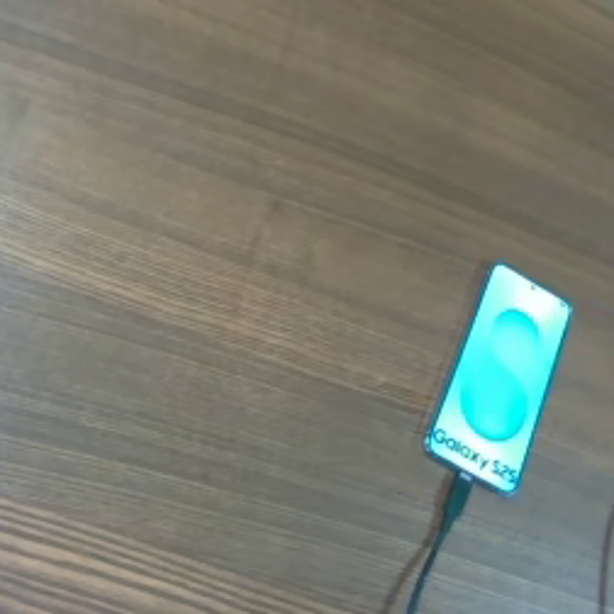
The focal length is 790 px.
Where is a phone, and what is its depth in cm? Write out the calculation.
Location: (500, 381)
Endpoints: (468, 473), (536, 282)
Size in the image = √((536 − 468)² + (473 − 282)²) = 203 px
True size ≈ 14.5 cm
Distance from the camera = focal length × true size / size in the image = 790 × 14.5 / 203 = 56.4 cm
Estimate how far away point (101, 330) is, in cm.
46.2
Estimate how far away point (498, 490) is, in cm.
51.4
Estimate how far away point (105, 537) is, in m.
0.428
